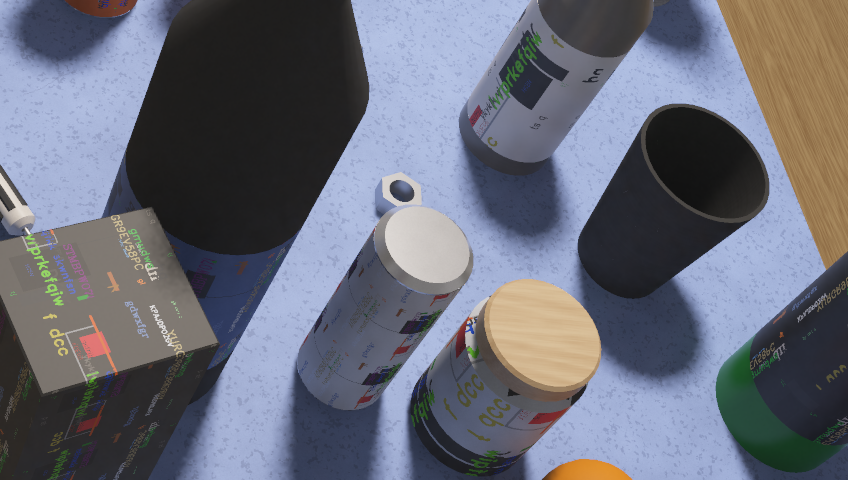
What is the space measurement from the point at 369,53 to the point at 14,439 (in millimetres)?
460

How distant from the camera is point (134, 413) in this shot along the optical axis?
0.57 meters

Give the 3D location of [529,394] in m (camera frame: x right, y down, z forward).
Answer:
(0.054, 0.079, 0.716)

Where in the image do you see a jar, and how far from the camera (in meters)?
(505,377), 0.714 meters

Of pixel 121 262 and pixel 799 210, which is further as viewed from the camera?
pixel 799 210

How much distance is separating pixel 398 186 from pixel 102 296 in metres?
0.36

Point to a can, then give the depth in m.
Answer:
(384,306), 0.698 m

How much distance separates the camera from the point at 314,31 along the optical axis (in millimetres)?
542

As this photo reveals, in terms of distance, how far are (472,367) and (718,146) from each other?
0.839 ft

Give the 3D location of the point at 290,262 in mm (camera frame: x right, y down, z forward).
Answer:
(-78, 13, 825)

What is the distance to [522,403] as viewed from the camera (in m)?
0.72

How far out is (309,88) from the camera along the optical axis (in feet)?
1.82

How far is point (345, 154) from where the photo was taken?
0.89m

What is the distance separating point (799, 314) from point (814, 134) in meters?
1.71

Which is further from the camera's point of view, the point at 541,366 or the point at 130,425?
the point at 541,366

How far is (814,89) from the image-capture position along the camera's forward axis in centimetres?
252.8

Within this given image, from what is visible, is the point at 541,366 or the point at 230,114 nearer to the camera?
the point at 230,114

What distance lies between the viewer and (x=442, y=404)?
2.485ft

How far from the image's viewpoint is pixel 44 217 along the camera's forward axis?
0.78m
